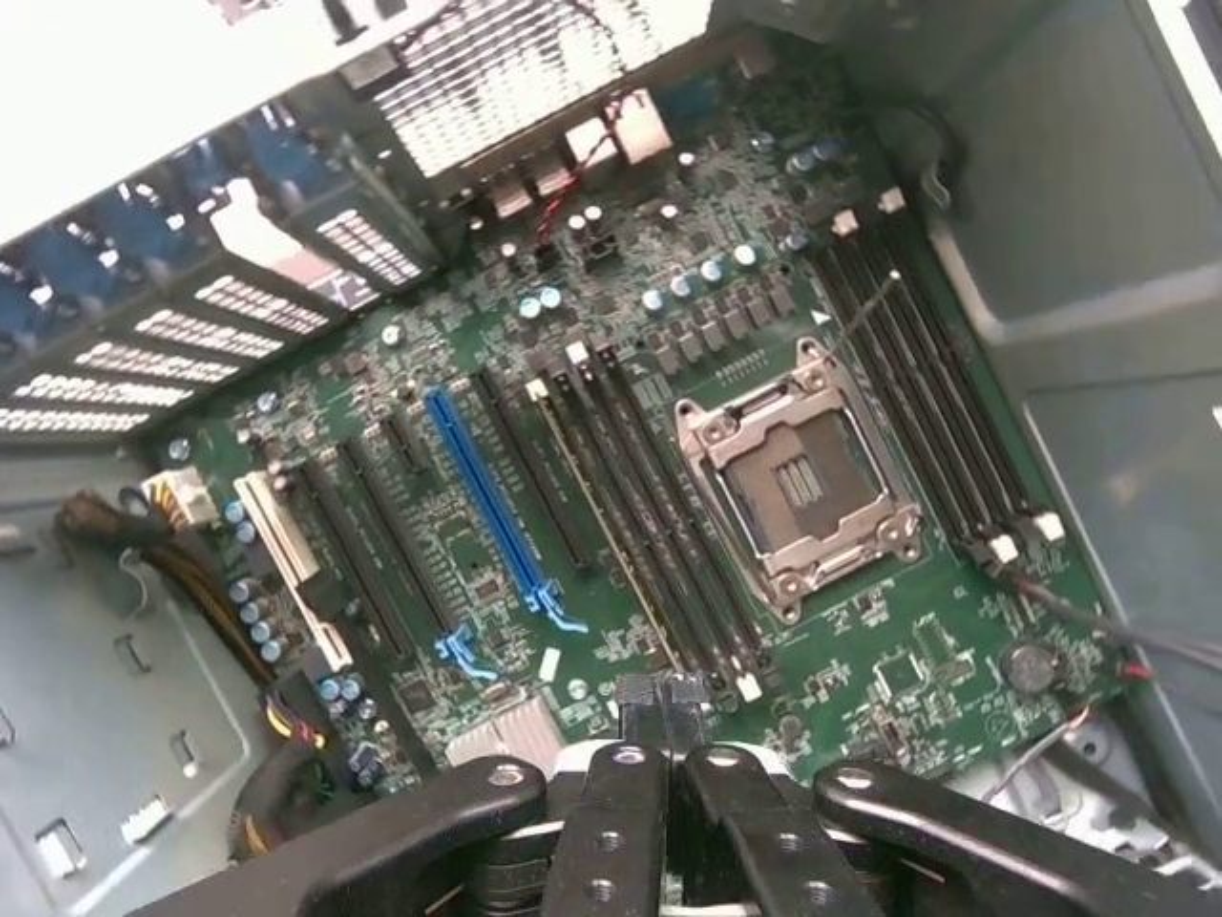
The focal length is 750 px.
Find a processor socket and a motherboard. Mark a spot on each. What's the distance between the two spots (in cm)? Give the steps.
Processor socket: pixel (795, 472), depth: about 30.9 cm
Motherboard: pixel (690, 428), depth: about 30.8 cm
Gap in the image plane: about 4.7 cm
Depth gap = 30.9 - 30.8 = 0.1 cm
Distance = sqrt(gap in the image plane^2 + depth gap^2) = sqrt(4.7^2 + 0.1^2) = 4.7 cm
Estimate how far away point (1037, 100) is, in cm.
21.9
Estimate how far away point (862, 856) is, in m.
0.095
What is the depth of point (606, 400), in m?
0.307
